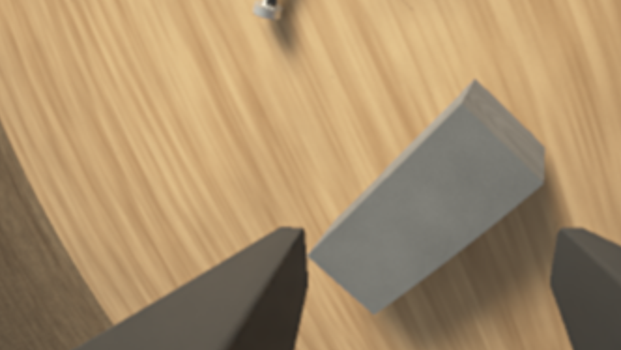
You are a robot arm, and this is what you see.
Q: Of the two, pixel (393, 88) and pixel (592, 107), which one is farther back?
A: pixel (393, 88)
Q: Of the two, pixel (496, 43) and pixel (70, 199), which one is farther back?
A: pixel (70, 199)
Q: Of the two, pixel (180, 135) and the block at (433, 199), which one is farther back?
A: pixel (180, 135)
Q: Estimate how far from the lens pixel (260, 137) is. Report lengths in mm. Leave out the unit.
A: 216
